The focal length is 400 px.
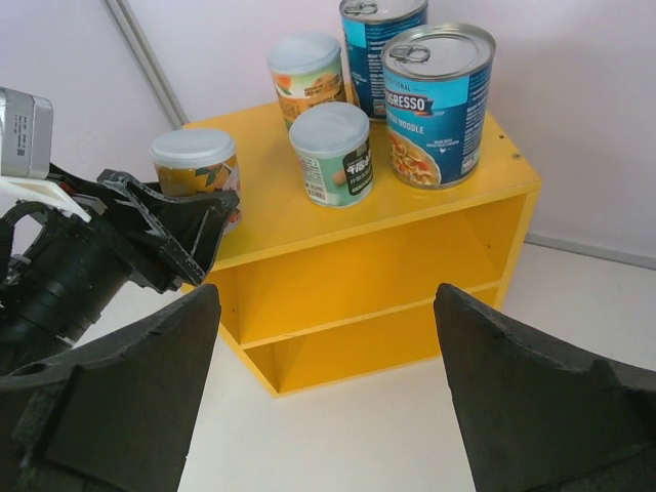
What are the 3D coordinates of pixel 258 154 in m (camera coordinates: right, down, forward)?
(-0.081, -0.102, 0.445)

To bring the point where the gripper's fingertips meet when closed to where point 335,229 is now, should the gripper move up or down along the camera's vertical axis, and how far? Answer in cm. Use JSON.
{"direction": "up", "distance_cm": 3.2}

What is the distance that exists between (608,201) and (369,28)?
50.1cm

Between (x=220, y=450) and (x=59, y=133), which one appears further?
(x=59, y=133)

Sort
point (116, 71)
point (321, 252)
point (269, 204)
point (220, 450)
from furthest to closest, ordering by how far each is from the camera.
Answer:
1. point (116, 71)
2. point (220, 450)
3. point (321, 252)
4. point (269, 204)

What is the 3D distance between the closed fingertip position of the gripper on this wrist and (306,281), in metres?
0.378

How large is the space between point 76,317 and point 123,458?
199 mm

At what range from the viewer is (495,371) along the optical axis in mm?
96

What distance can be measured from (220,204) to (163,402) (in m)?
0.239

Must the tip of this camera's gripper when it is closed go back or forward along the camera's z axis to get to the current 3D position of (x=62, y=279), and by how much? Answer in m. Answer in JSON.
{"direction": "forward", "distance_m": 0.086}

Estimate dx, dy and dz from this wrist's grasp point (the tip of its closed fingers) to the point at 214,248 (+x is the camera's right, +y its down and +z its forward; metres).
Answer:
(-0.089, -0.015, 0.161)

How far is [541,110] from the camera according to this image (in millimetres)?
566

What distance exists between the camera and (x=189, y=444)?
117 millimetres

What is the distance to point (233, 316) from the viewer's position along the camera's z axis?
48.4cm

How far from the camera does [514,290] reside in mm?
674

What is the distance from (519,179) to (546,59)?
0.261 meters

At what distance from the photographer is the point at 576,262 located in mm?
685

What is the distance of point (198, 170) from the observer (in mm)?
302

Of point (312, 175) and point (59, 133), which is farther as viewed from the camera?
point (59, 133)

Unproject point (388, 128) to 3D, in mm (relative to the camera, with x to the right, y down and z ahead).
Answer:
(51, -103, 352)

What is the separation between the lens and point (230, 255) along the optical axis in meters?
0.360

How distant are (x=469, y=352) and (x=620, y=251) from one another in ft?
2.389

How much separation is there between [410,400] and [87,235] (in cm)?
49.9

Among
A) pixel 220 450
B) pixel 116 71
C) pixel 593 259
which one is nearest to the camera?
pixel 220 450

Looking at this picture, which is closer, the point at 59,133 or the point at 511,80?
the point at 511,80

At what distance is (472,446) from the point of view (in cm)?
11.2

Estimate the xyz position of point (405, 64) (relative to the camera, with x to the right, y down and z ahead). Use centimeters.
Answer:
(5.8, -14.1, 31.0)
